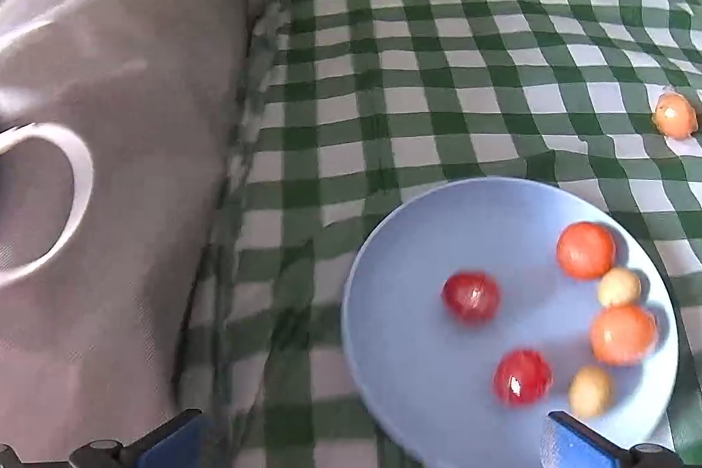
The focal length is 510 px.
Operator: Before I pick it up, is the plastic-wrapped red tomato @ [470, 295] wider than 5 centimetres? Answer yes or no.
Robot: No
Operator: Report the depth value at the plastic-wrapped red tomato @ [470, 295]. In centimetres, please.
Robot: 28.4
